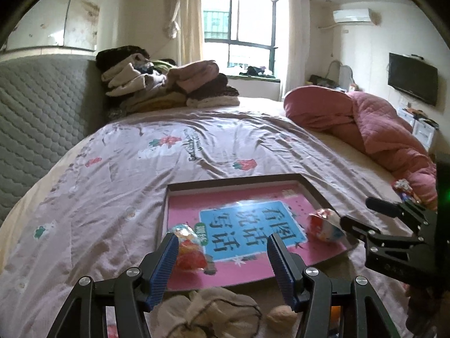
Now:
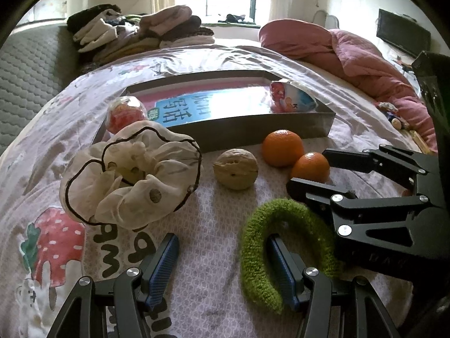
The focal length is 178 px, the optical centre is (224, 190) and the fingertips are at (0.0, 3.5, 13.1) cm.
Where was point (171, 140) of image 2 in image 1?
[239, 305]
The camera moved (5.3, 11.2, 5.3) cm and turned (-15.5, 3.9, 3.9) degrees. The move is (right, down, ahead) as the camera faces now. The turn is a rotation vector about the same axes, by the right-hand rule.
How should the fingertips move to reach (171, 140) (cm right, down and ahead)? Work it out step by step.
In image 1: (239, 305)
Lens distortion: too large to triangulate
Depth by eye ≈ 13.4 cm
Right of the camera ≈ -4.3 cm
Down from the camera ≈ -4.0 cm
From the fingertips = (right, down, depth) - fingertips = (-4.3, -4.0, 13.4) - (0.0, 3.5, 13.1) = (-4.3, -7.5, 0.3) cm
Between the fingers? no
